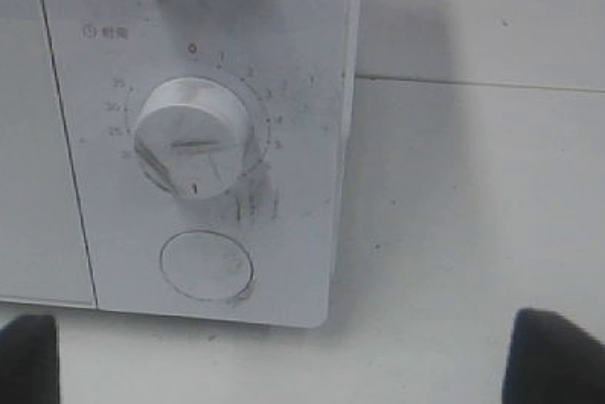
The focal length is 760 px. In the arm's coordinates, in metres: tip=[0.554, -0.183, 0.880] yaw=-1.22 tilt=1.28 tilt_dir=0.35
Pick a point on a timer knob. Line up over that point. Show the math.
Timer knob: at (194, 131)
Spot straight below the gripper: below the image
Gap right in the image ≈ -0.025 m
Gap up in the image ≈ 0.116 m
Image right, in the arm's axes = (cos(yaw), sin(yaw)) = (cos(-1.22), sin(-1.22)) = (0.344, -0.939)
Image up, in the arm's axes = (-sin(yaw), cos(yaw)) = (0.939, 0.344)
Move = gap right × image right + gap up × image up = -0.025 × (0.344, -0.939) + 0.116 × (0.939, 0.344) = (0.100, 0.063) m
Goal = tip + move = (0.554, -0.183) + (0.100, 0.063) = (0.654, -0.120) m
Distance to move = √(0.100² + 0.063²) = 0.118 m
Lined up already (within 0.02 m)? 0.118 ≥ 0.02, so no
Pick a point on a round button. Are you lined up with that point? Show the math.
Round button: at (209, 267)
Spot straight below the gripper: below the image
Gap right in the image ≈ -0.022 m
Gap up in the image ≈ 0.128 m
Image right, in the arm's axes = (cos(yaw), sin(yaw)) = (cos(-1.22), sin(-1.22)) = (0.344, -0.939)
Image up, in the arm's axes = (-sin(yaw), cos(yaw)) = (0.939, 0.344)
Move = gap right × image right + gap up × image up = -0.022 × (0.344, -0.939) + 0.128 × (0.939, 0.344) = (0.113, 0.065) m
Goal = tip + move = (0.554, -0.183) + (0.113, 0.065) = (0.667, -0.118) m
Distance to move = √(0.113² + 0.065²) = 0.130 m
Lined up (within 0.02 m)? 0.130 ≥ 0.02, so no
